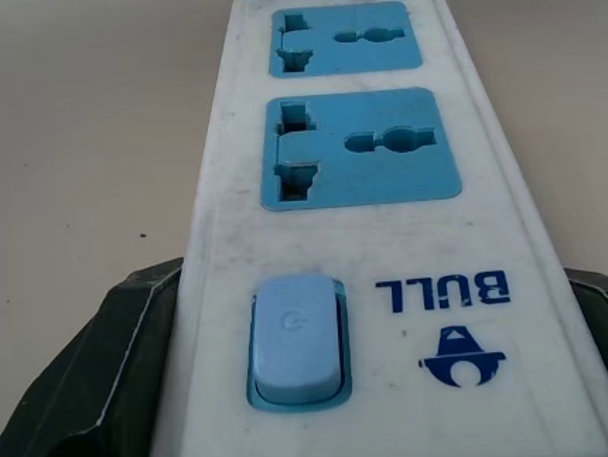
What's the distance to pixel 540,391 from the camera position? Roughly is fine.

0.06 m.

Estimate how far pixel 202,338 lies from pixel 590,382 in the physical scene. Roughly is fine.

0.05 m.

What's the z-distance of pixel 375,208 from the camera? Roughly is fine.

0.08 m.

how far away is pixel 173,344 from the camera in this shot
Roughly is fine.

0.07 m.

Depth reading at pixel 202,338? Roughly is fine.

0.07 m.

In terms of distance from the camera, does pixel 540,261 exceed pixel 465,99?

No.

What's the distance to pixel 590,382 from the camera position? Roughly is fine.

0.06 m.

